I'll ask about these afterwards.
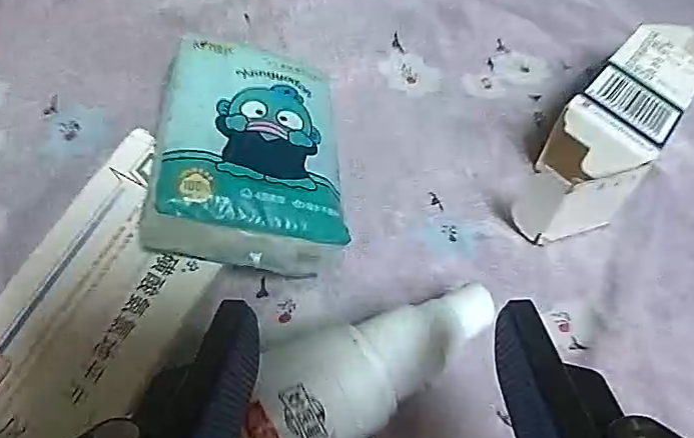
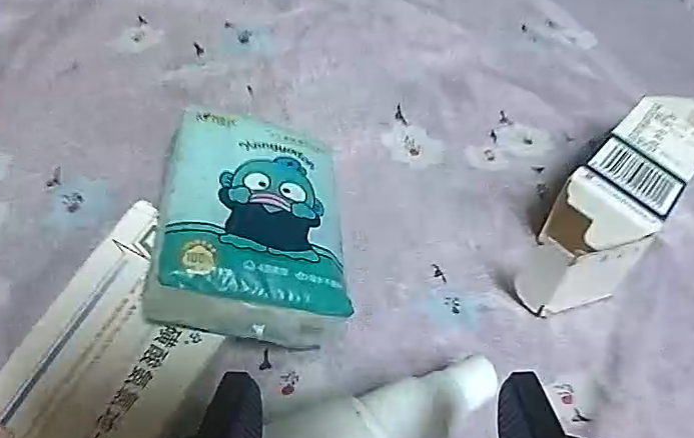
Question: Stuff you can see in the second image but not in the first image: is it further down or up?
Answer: Up

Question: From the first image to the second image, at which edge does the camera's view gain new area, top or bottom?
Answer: Top

